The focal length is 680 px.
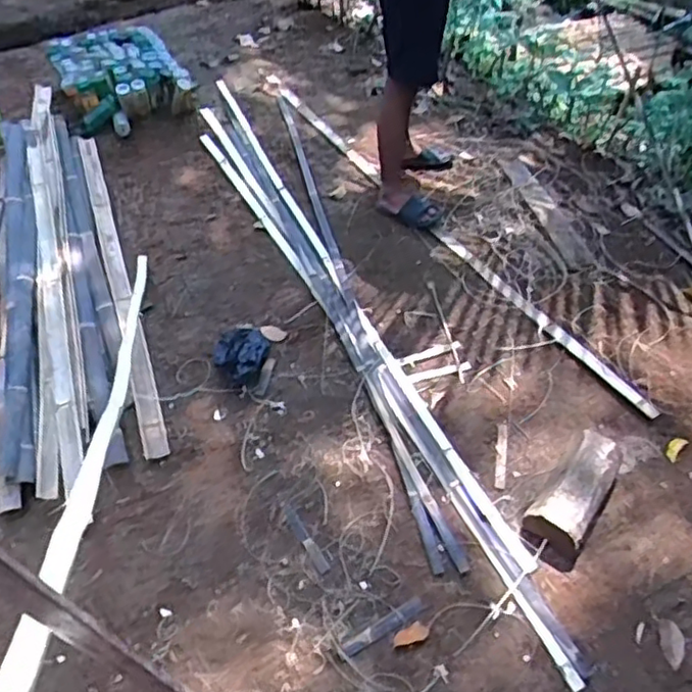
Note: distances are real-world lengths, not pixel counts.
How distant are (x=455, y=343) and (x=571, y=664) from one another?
94.8 cm

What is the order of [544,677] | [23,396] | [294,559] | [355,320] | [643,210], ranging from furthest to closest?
[643,210]
[355,320]
[23,396]
[294,559]
[544,677]

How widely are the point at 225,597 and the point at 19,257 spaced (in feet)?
4.594

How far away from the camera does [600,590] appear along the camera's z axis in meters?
1.502

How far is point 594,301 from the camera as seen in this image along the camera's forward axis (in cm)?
212.7

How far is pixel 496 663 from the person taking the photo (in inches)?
56.03

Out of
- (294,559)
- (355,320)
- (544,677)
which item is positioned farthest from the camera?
(355,320)

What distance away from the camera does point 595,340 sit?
201.1 centimetres

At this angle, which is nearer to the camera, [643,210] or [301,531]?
[301,531]

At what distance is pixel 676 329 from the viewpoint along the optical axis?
2.010 m

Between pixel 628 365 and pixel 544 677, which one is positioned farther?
pixel 628 365

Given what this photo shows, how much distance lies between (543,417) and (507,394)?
4.64 inches

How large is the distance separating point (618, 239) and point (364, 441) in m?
1.212

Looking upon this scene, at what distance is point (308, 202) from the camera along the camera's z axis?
8.551 ft

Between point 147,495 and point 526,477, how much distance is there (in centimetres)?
97.0

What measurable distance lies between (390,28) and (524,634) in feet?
5.871

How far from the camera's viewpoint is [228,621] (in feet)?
5.014

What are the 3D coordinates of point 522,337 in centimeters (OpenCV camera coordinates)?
(53.4, -2.6, 207.2)

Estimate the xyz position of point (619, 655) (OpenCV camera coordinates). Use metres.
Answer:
(0.566, 0.643, 1.416)

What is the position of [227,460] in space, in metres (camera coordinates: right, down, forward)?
(-0.313, 0.303, 1.799)

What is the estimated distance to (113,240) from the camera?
7.998 ft

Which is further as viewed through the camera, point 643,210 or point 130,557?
point 643,210

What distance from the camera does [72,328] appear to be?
2.087 metres
